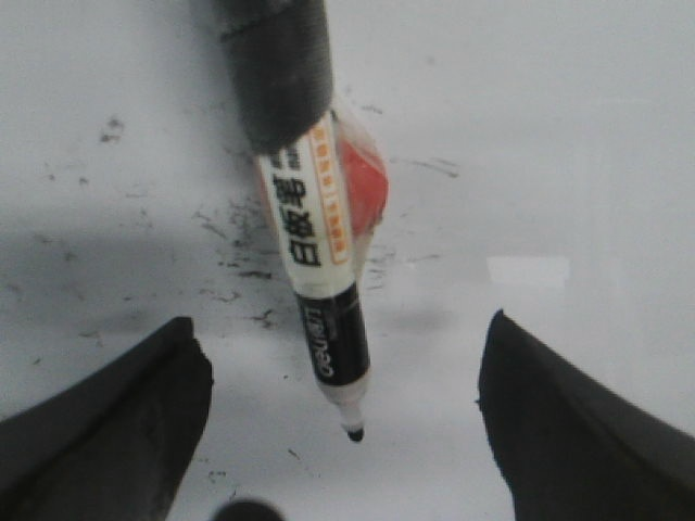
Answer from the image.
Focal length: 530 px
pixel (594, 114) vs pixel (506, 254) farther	pixel (506, 254)
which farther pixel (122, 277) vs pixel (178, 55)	pixel (122, 277)
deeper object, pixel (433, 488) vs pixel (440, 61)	pixel (433, 488)
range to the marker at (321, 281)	11.3 cm
